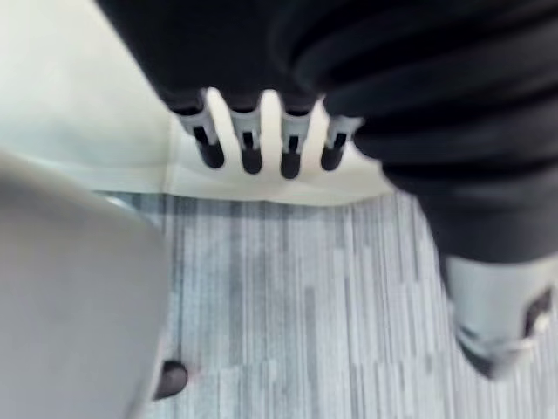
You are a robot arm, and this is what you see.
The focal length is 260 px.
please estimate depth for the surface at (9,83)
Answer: roughly 19.1 centimetres
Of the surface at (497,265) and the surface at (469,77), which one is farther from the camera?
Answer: the surface at (497,265)
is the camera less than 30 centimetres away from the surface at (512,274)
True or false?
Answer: true
